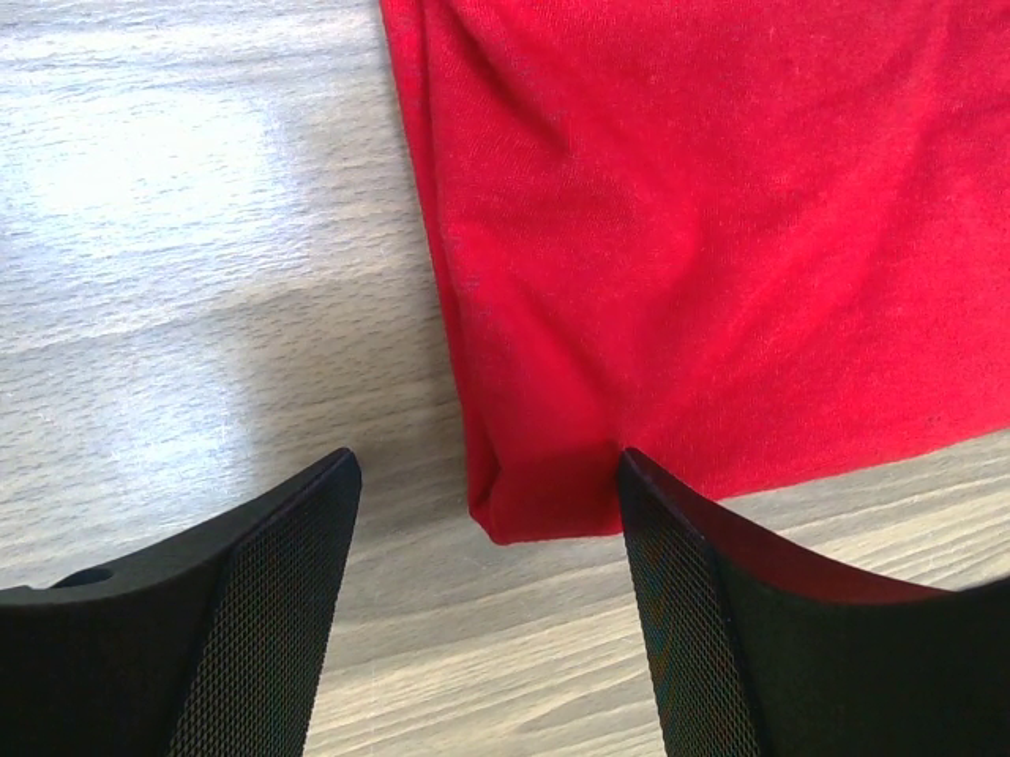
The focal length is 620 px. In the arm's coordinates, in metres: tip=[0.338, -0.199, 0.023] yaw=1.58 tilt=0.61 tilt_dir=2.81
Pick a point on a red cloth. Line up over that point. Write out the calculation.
Red cloth: pixel (717, 221)
Spot straight below the gripper: (482, 463)
Gap right in the image ≈ 0.059 m
Gap up in the image ≈ 0.056 m
Image right, in the arm's axes = (cos(yaw), sin(yaw)) = (cos(1.58), sin(1.58)) = (-0.009, 1.000)
Image up, in the arm's axes = (-sin(yaw), cos(yaw)) = (-1.000, -0.009)
Move = gap right × image right + gap up × image up = 0.059 × (-0.009, 1.000) + 0.056 × (-1.000, -0.009) = (-0.057, 0.058) m
New position = tip + move = (0.338, -0.199) + (-0.057, 0.058) = (0.281, -0.141) m
Length of the move = √((-0.057)² + 0.058²) = 0.081 m
Lined up to begin with (within 0.02 m)? 0.081 ≥ 0.02, so no
